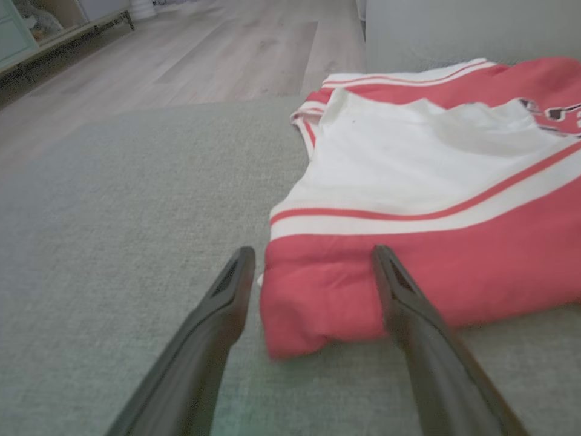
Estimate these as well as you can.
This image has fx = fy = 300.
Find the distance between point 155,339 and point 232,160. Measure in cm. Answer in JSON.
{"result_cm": 12.0}
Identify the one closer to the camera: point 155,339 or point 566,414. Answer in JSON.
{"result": "point 566,414"}
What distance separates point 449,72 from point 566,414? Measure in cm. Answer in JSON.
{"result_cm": 26.1}
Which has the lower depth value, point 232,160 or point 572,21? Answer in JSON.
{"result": "point 232,160"}
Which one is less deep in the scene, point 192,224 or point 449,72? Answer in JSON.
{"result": "point 192,224"}
